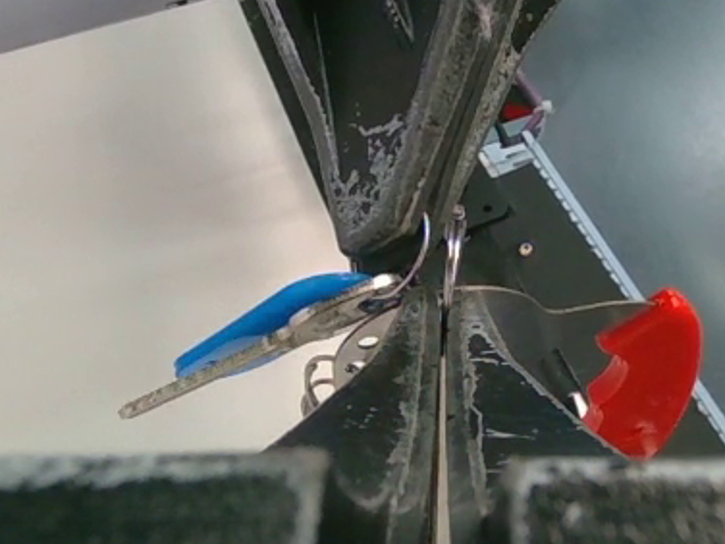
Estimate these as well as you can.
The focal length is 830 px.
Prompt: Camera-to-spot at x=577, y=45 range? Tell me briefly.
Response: Roughly 0.663 meters.

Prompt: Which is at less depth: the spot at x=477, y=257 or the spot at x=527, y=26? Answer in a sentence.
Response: The spot at x=527, y=26 is the nearer one.

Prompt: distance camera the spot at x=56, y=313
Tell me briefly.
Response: Approximately 0.572 meters.

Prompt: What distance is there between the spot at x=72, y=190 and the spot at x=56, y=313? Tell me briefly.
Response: Estimated: 0.108 meters.

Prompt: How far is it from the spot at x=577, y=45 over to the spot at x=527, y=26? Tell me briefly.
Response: ~0.562 meters

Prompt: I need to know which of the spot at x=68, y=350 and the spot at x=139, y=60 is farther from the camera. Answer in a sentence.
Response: The more distant is the spot at x=139, y=60.

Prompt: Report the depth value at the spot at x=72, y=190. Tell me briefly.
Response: Depth: 0.634 meters.

